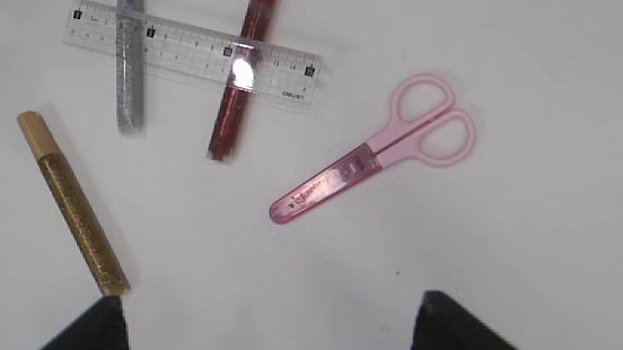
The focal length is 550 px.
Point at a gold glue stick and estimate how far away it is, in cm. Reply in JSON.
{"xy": [82, 222], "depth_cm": 33.7}
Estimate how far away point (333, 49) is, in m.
0.324
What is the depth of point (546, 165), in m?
0.296
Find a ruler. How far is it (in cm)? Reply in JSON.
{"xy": [275, 72], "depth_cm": 31.6}
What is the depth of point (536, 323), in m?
0.293
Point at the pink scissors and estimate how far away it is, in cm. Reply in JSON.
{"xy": [396, 143], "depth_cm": 31.2}
